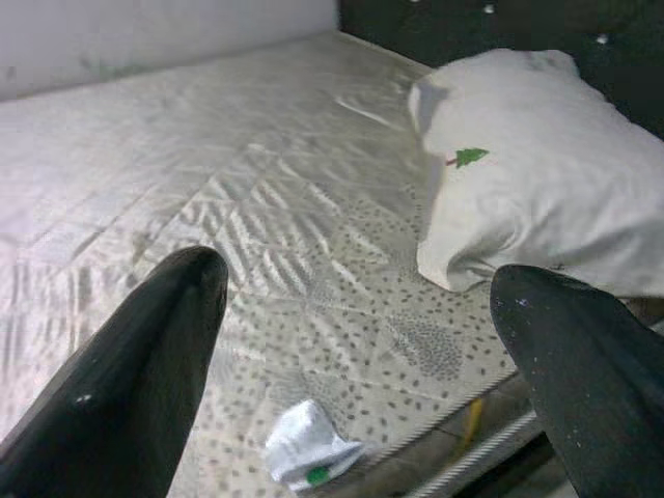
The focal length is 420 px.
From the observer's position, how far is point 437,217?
556mm

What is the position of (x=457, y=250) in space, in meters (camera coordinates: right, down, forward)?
(0.148, -0.002, 0.523)

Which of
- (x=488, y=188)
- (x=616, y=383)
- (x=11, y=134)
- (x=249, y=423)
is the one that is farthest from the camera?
(x=11, y=134)

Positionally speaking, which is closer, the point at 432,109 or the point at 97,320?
the point at 97,320

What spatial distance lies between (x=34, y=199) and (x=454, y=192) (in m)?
0.74

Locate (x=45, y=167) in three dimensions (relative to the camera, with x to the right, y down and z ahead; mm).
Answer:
(-592, -172, 853)

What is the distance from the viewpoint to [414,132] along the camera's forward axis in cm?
90.3

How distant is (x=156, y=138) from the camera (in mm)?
925

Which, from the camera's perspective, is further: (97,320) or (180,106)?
(180,106)

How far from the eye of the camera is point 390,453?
0.41 meters

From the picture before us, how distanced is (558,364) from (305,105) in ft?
3.38

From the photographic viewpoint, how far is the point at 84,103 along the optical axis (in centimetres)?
109.6

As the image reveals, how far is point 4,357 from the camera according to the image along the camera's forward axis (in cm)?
50.9

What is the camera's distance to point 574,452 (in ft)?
0.24

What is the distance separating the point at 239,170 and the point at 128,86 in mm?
624

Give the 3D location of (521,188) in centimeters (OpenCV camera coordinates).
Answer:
(22.1, -7.6, 50.6)

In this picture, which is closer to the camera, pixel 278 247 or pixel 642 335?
pixel 642 335

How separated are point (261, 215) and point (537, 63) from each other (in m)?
0.54

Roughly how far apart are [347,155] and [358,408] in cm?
53.2

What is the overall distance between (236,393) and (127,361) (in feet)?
1.39

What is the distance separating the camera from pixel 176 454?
0.258ft

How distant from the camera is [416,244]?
62.6 cm

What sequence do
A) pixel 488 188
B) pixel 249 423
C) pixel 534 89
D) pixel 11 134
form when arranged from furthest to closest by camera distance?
1. pixel 11 134
2. pixel 534 89
3. pixel 488 188
4. pixel 249 423
